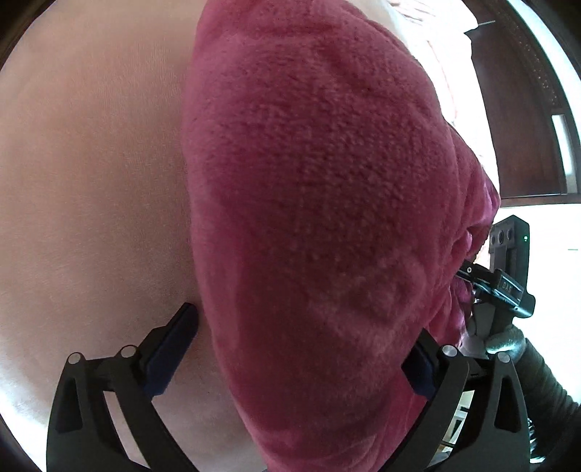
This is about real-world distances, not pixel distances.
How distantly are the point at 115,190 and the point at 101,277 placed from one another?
0.042 m

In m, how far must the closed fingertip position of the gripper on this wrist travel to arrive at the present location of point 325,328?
0.067

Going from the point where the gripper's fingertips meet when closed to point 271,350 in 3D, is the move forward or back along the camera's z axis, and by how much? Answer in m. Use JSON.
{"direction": "back", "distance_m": 0.061}

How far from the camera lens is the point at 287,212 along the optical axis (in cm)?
6.0

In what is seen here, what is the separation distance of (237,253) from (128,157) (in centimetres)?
7.8

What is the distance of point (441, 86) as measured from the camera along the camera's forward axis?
359 millimetres

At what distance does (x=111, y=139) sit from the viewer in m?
0.076

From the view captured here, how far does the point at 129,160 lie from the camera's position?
83mm

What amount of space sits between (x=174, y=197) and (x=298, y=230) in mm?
72

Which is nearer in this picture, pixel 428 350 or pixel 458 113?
pixel 428 350

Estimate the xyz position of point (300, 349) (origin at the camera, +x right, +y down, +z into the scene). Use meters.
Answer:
(0.004, 0.035, 0.067)

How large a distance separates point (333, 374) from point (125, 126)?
141 millimetres

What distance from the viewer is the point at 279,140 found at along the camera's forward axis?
0.184 feet

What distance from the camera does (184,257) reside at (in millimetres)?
103

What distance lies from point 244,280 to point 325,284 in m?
0.024

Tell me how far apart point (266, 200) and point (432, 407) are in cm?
8.3

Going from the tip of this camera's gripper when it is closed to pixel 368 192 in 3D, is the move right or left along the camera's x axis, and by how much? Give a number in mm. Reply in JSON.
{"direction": "right", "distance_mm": 22}

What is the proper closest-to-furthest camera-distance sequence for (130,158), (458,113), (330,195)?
(330,195) → (130,158) → (458,113)

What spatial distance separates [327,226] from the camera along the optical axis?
6.1 cm

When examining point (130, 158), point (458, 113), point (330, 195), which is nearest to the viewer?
point (330, 195)

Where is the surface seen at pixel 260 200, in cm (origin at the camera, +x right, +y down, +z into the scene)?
(-0.8, -1.1, 6.1)

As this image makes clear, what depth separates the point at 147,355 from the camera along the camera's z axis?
2.63 inches

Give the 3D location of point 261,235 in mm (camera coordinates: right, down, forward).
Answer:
(-7, -1, 63)

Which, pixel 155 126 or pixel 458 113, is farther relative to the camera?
pixel 458 113

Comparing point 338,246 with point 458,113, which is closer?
point 338,246

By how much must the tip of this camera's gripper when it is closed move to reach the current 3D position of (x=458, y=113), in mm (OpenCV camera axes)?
(479, -392, 285)

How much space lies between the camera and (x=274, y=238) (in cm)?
6.2
